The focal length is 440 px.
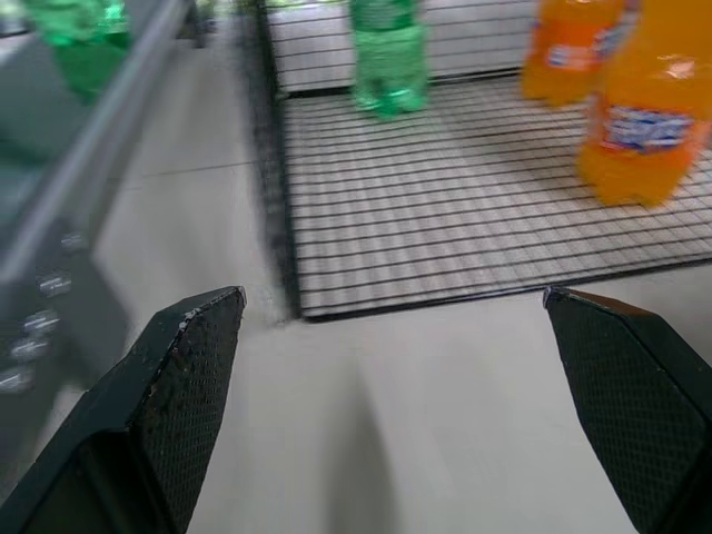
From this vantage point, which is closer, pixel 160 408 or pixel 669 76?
pixel 160 408

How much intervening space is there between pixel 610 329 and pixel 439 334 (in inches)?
4.96

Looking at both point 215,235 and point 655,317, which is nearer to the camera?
point 655,317

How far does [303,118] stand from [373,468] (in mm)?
292

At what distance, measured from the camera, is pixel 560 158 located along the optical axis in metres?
0.312

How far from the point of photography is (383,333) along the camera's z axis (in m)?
0.204

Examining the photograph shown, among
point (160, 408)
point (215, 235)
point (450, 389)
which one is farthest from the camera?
point (215, 235)

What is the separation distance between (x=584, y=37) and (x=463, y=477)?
332 mm

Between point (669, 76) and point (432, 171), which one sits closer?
point (669, 76)

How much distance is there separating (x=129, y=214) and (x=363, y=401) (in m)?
0.197

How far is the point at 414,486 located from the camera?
153mm

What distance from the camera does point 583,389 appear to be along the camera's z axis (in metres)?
0.087

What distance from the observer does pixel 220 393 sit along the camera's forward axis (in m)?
0.086

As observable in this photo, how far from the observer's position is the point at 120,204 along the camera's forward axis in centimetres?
28.3

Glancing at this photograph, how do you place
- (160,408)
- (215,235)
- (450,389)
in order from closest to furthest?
1. (160,408)
2. (450,389)
3. (215,235)

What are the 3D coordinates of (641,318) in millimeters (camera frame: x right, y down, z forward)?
(49, 8, 74)

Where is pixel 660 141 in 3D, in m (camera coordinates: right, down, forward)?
(0.165, -0.069, 0.234)

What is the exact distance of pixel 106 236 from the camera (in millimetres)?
258

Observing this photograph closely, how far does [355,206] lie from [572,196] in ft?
0.460

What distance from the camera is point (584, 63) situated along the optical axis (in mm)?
339

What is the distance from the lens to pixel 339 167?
0.313 metres

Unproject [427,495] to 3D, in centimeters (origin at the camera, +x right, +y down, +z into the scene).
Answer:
(2.5, 7.9, 15.1)

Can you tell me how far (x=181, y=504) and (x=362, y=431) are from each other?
0.355ft
